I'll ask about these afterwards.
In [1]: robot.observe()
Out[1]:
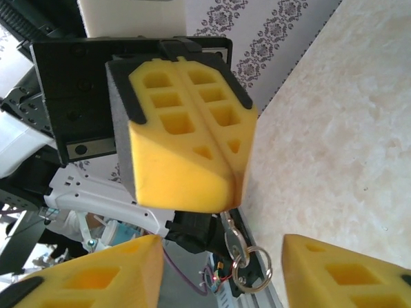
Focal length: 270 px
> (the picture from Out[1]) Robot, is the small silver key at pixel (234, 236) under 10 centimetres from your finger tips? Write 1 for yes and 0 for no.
0
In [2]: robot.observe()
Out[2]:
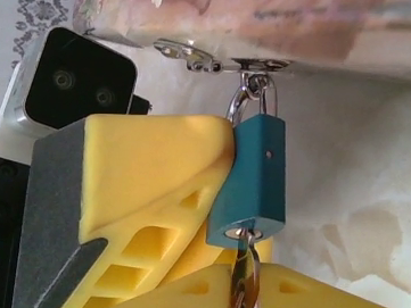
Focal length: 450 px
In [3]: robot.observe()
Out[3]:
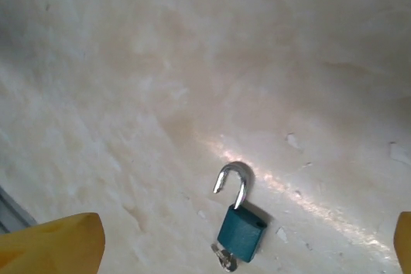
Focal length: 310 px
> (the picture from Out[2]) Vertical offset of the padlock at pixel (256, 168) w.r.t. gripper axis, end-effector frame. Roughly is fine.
Up by 2 centimetres
